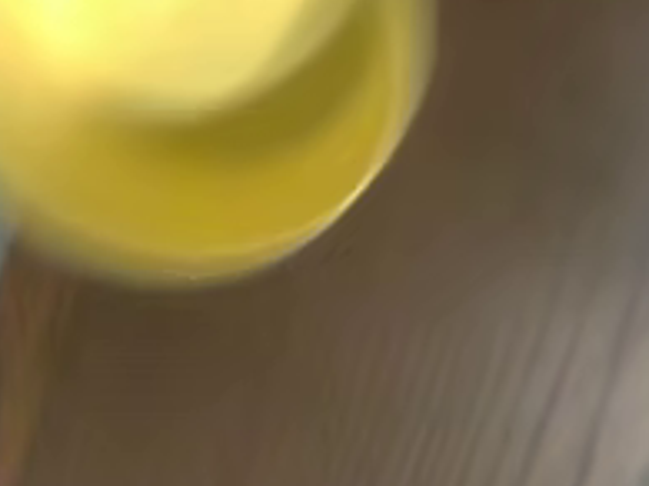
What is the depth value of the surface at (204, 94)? Maybe 12.1 inches.
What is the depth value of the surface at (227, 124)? Maybe 12.1 inches.
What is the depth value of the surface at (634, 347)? Maybe 12.4 inches.
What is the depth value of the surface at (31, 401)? Maybe 14.0 inches.
